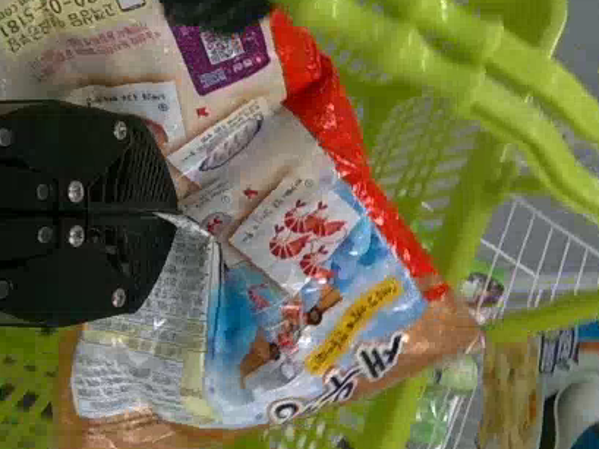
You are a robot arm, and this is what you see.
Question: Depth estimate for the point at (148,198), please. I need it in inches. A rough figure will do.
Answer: 7

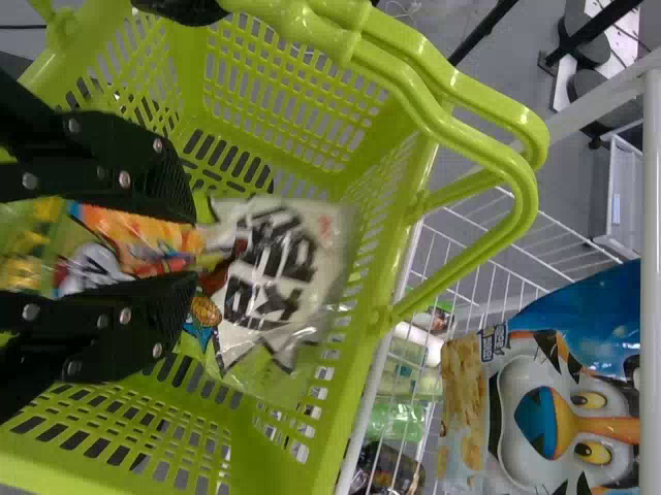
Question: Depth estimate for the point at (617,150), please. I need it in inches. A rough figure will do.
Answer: 69

